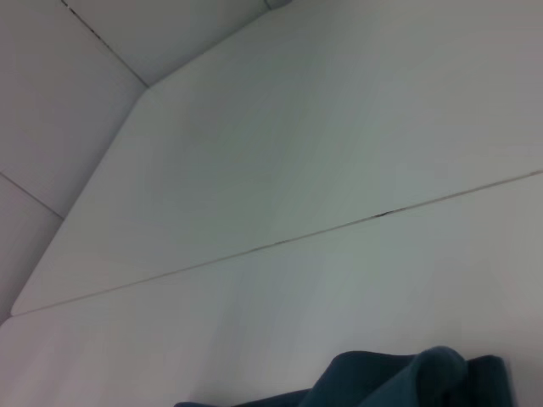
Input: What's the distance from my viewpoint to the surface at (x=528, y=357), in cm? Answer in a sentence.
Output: In this image, the depth of the surface at (x=528, y=357) is roughly 27.6 centimeters.
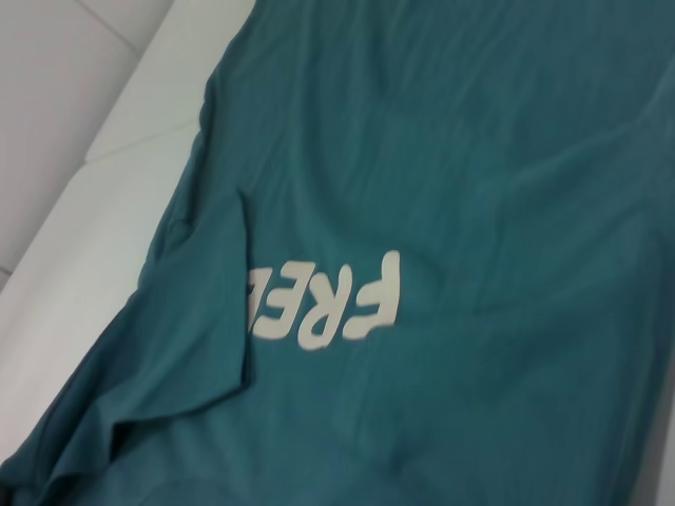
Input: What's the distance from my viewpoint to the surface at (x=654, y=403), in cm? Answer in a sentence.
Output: In this image, the depth of the surface at (x=654, y=403) is roughly 21.7 centimeters.
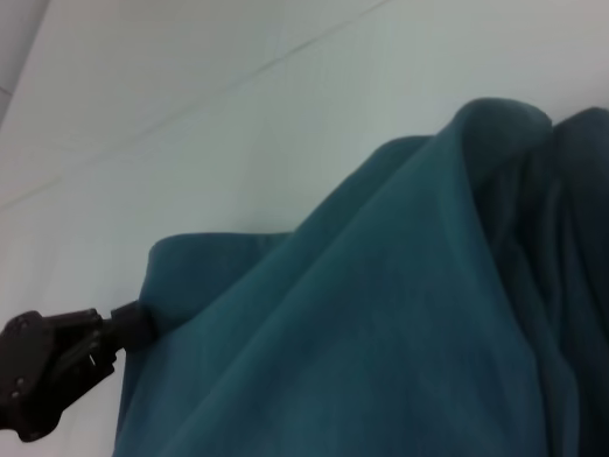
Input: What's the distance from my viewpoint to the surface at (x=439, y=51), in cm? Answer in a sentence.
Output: In this image, the depth of the surface at (x=439, y=51) is roughly 36.2 centimeters.
